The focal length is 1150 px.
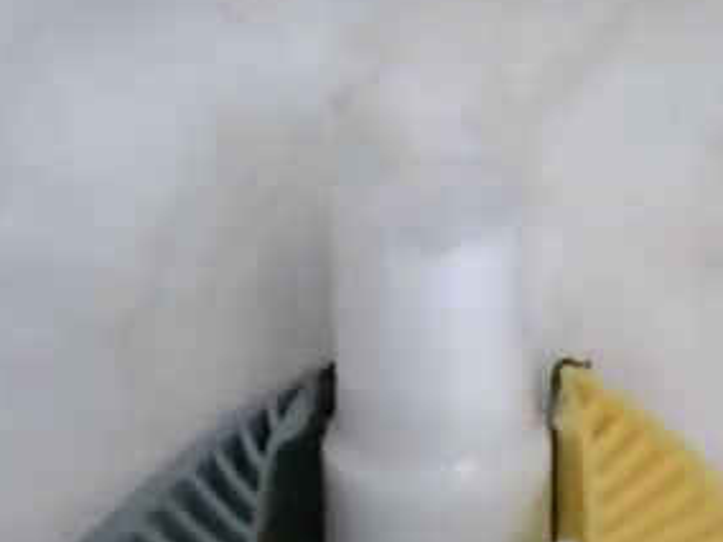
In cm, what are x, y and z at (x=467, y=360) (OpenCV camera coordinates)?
(1.0, 0.9, 11.2)

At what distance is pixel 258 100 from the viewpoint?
0.128 meters

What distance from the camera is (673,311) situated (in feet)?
0.423

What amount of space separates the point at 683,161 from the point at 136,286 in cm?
6.3

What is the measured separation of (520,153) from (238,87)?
32 millimetres

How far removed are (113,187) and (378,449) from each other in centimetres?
4.3

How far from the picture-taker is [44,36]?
0.128 meters

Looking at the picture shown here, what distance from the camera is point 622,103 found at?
12.5 cm

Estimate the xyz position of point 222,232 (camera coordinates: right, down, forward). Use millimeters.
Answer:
(-16, -4, 131)

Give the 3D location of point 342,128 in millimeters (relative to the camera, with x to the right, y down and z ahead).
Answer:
(-2, -16, 129)

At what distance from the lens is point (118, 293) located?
0.436 ft

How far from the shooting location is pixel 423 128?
0.128 m

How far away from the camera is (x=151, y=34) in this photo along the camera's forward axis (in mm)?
128

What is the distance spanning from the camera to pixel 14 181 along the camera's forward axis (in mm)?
131

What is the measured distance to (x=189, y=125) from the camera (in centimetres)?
12.9
